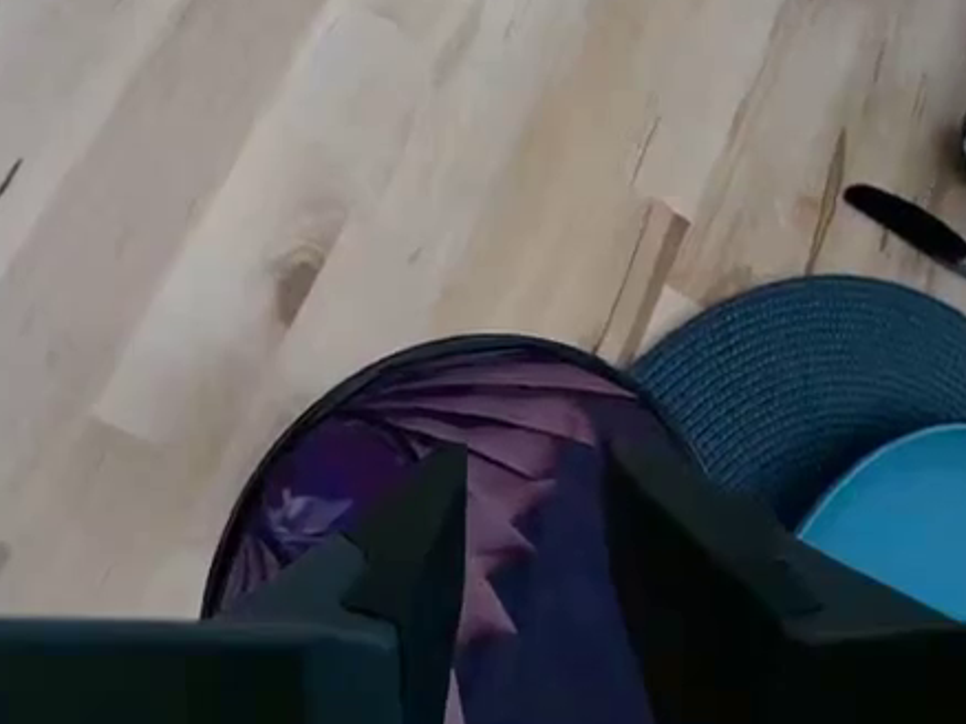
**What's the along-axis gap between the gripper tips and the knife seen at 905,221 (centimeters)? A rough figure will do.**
27 cm

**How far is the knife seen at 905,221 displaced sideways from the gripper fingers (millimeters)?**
211 mm to the right

